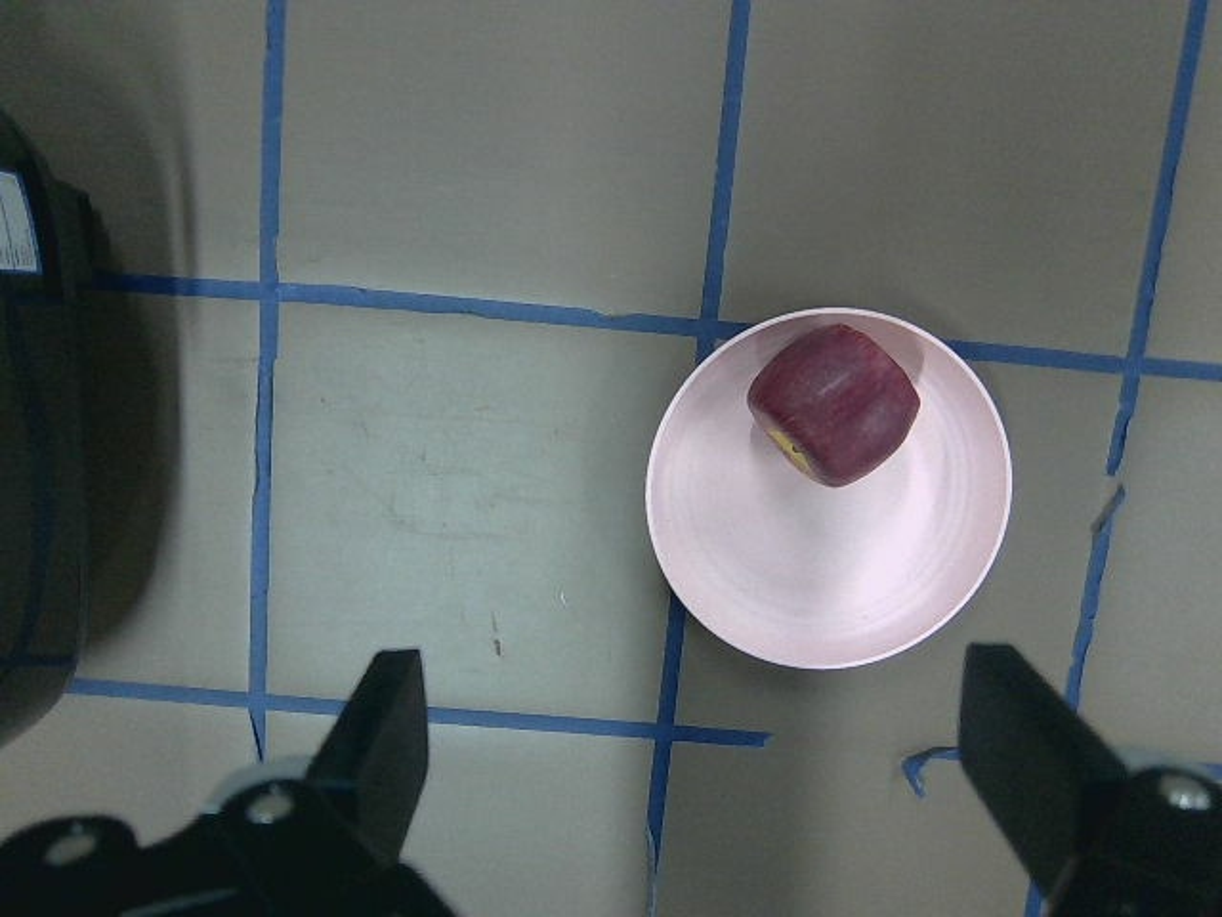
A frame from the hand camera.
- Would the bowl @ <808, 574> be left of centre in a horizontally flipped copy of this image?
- yes
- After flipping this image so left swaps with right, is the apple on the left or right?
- left
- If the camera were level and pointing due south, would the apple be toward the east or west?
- west
